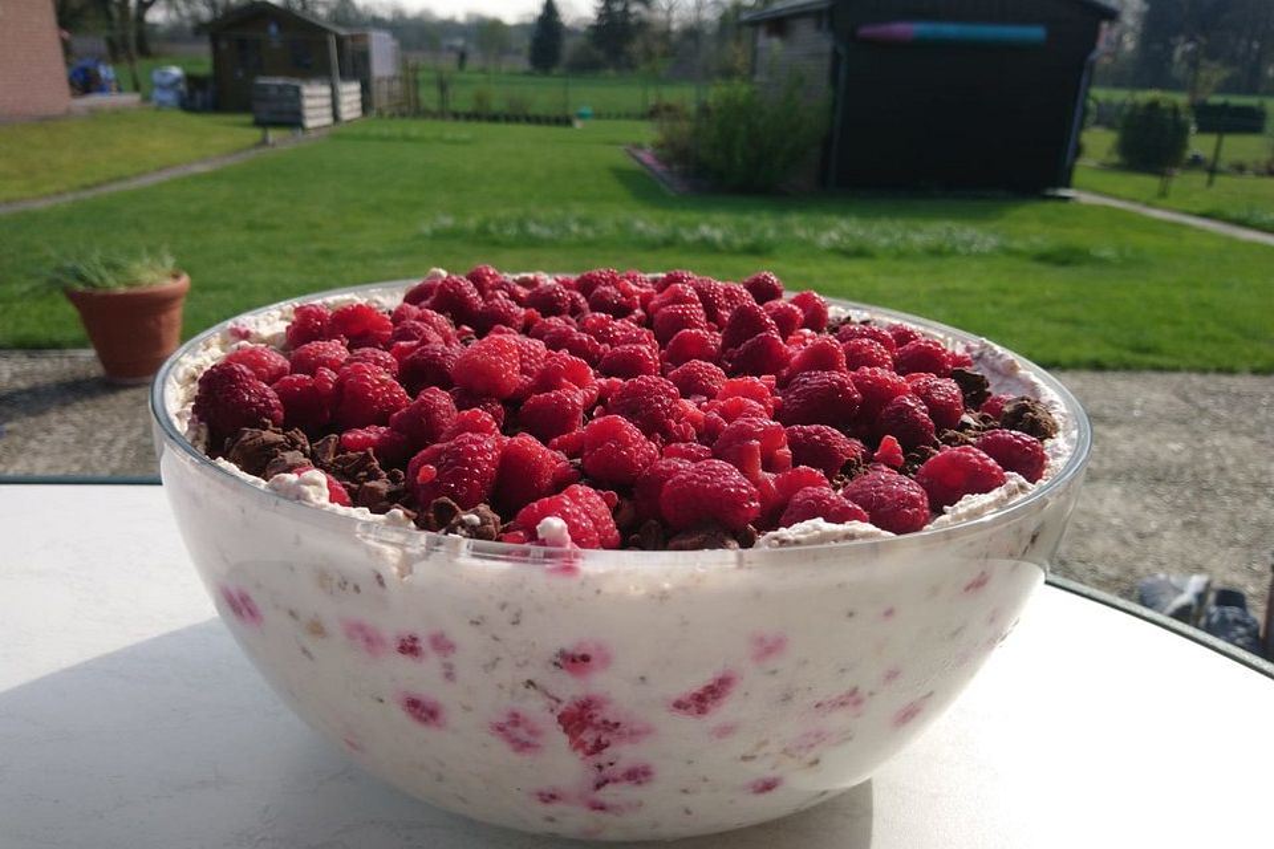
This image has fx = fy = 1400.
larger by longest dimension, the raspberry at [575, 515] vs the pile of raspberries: The pile of raspberries
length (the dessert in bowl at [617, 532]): 9.3 inches
